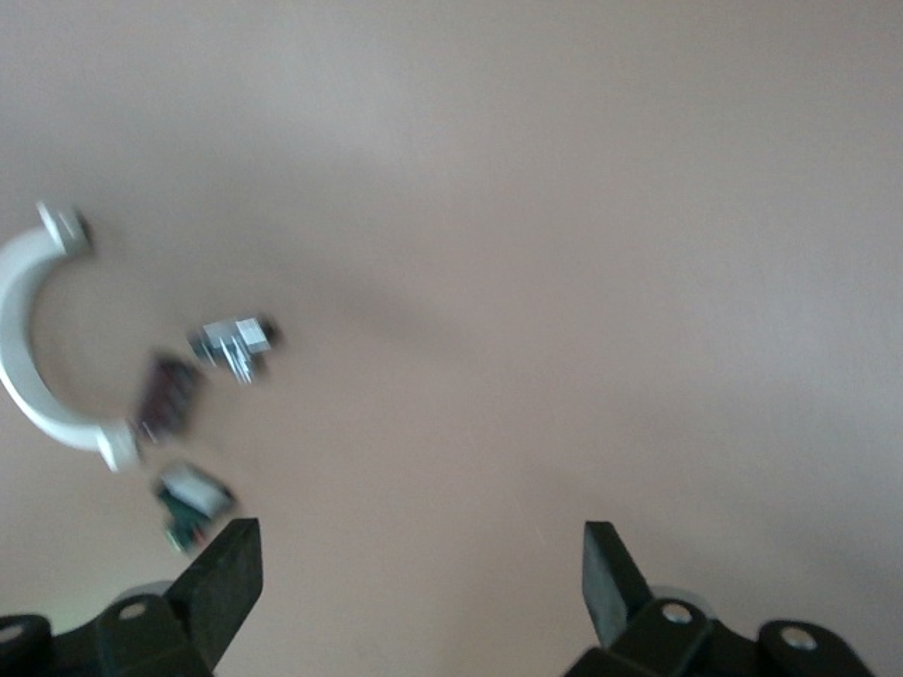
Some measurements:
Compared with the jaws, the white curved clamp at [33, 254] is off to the left.
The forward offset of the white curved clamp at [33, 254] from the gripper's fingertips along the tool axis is 0.27 m.
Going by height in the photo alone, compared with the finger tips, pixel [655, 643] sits lower.
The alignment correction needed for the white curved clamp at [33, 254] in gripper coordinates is 0.32 m to the left and 0.11 m up.
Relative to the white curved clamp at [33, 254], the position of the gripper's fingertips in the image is lower.
